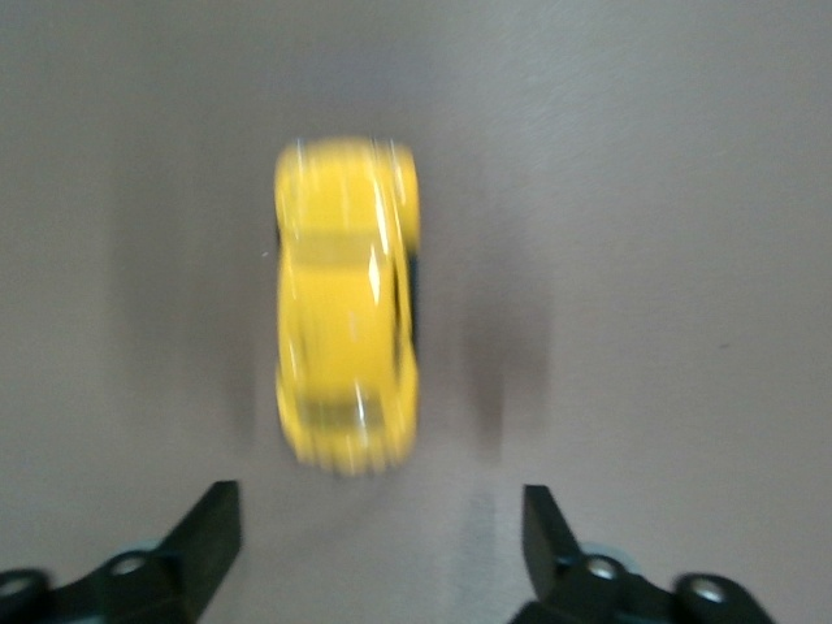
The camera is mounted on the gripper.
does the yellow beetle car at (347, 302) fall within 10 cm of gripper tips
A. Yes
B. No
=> A. Yes
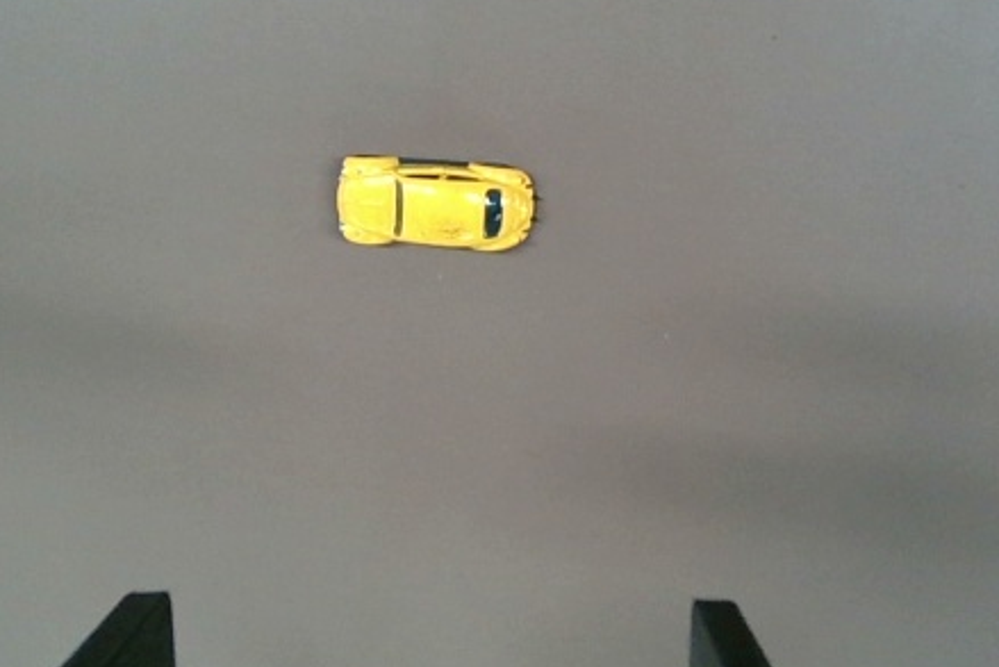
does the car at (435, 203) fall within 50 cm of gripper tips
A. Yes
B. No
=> A. Yes
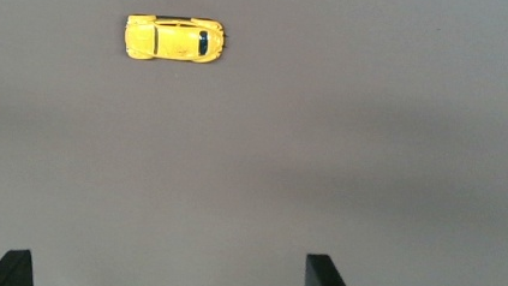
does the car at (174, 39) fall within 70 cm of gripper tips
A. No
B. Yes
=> B. Yes
